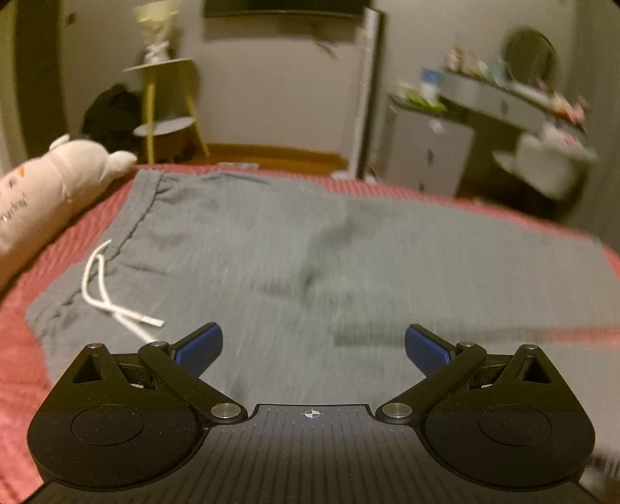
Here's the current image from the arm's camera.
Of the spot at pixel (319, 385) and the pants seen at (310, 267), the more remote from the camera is the pants seen at (310, 267).
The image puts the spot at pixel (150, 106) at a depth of 1272 millimetres.
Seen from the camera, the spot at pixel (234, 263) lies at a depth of 279 millimetres.
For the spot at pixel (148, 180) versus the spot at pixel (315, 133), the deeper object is the spot at pixel (315, 133).
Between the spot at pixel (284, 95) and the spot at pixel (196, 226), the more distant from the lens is the spot at pixel (284, 95).
